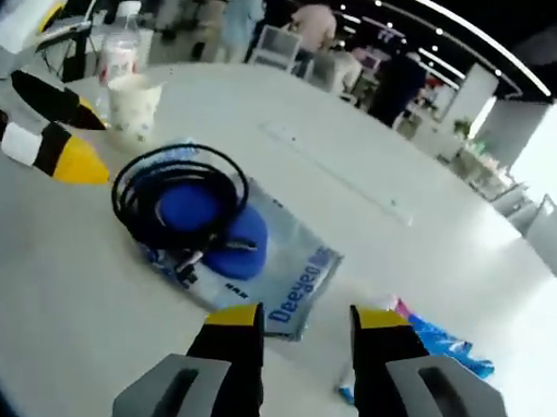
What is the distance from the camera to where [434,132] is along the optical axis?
7.383ft

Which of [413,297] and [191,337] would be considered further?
[413,297]

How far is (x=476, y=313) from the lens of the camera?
20.1 cm

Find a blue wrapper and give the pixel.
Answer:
(450, 348)

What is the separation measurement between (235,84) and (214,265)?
52.8 cm

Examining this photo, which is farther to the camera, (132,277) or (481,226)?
(481,226)

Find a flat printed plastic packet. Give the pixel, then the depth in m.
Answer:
(280,263), 0.186 m

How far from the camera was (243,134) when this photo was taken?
342 millimetres

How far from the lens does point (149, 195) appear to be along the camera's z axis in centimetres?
18.1

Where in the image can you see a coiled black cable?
[176,192]

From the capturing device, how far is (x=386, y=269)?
225 millimetres

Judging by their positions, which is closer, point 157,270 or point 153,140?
point 157,270

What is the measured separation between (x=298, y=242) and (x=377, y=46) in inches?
122.47

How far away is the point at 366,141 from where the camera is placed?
1.730 feet

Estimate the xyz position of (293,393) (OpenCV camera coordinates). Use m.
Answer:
(0.005, 0.121, 0.116)

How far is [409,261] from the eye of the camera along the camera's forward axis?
0.245 metres

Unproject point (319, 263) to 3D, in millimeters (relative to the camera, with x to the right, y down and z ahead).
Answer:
(33, 46, 187)

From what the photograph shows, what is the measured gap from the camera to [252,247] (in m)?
0.181

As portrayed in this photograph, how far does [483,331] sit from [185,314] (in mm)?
341

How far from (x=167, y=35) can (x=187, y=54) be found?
81.1 cm
